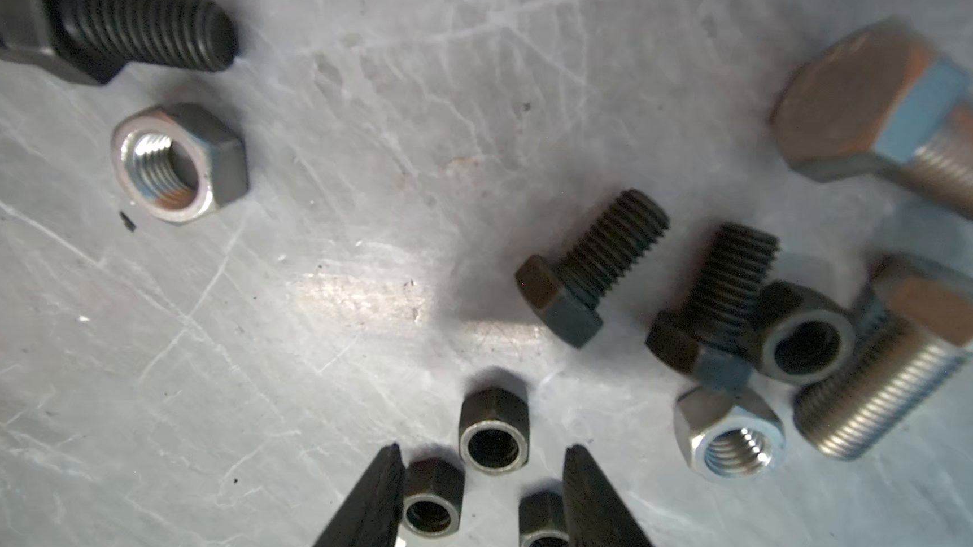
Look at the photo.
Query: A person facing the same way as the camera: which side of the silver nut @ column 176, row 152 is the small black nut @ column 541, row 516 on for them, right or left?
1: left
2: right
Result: 2
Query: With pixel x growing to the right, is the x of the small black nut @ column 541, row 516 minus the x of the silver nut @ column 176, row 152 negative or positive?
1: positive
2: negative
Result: 1
